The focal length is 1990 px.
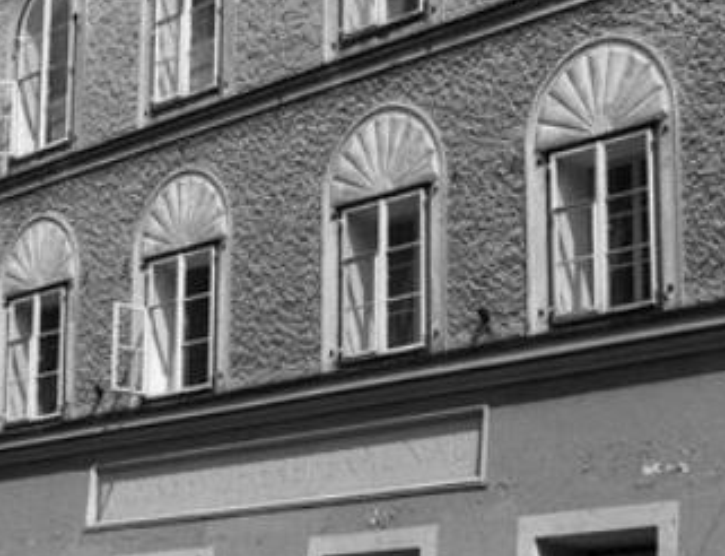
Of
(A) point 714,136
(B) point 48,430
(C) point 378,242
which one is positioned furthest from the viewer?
(B) point 48,430

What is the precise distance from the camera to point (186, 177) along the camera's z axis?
22.5 m

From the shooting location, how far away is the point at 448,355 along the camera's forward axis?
1865cm

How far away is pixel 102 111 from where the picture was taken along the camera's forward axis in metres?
24.0

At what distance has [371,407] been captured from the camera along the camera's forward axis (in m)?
19.5

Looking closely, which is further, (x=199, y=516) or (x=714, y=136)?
(x=199, y=516)

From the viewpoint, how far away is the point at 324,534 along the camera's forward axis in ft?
64.8

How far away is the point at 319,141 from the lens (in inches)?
821

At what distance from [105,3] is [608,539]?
10485 millimetres

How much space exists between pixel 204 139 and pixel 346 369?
385 centimetres

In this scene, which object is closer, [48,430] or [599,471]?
[599,471]

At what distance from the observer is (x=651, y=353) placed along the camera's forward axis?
54.8 ft

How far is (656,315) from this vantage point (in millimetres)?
16733

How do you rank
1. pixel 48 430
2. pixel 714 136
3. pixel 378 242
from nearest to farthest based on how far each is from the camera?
pixel 714 136 < pixel 378 242 < pixel 48 430

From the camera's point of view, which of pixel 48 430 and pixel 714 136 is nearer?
pixel 714 136

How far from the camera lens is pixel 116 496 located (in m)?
22.6

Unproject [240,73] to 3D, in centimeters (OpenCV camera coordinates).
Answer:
(-133, -224, 2201)

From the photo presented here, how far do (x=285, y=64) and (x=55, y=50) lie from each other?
4.78 metres

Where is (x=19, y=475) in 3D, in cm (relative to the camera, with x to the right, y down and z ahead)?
(-411, 237, 2414)

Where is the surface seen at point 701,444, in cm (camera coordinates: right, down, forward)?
(279, 137, 1620)

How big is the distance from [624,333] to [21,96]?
11201mm

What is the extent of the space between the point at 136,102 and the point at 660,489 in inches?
373

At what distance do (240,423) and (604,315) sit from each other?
519 cm
